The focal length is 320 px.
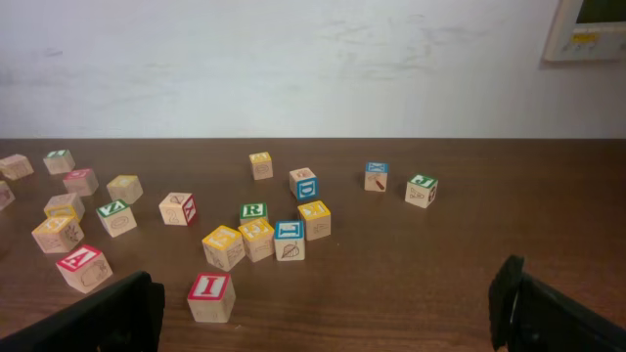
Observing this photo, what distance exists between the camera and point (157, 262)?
347mm

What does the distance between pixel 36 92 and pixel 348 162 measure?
0.647 metres

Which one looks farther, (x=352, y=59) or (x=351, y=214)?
(x=352, y=59)

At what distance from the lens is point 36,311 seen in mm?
298

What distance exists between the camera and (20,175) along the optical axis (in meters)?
0.530

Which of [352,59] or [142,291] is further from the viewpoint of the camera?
[352,59]

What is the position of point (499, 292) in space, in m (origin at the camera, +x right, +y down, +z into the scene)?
(0.053, 0.033, 0.088)

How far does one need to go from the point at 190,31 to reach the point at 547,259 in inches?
24.12

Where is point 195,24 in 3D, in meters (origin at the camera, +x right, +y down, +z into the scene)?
(-0.200, -0.261, 0.547)

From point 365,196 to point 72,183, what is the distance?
1.392 feet

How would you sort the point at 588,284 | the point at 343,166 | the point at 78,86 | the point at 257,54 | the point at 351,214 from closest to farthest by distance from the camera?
1. the point at 588,284
2. the point at 351,214
3. the point at 343,166
4. the point at 257,54
5. the point at 78,86

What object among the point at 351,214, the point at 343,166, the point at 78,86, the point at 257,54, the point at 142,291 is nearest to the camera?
the point at 142,291

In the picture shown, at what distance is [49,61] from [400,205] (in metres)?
0.697

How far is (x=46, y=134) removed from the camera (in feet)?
2.261

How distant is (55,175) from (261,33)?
426mm

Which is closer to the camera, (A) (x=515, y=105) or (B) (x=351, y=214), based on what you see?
(B) (x=351, y=214)

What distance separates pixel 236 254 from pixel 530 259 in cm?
30.9

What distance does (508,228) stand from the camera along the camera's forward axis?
37.3 centimetres

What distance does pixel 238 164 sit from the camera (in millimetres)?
546

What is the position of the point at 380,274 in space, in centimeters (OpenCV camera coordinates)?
(7.0, 10.0, 32.1)

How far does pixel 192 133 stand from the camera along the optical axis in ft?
2.151

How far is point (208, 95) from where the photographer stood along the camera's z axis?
24.00 inches

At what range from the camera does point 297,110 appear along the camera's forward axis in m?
0.609
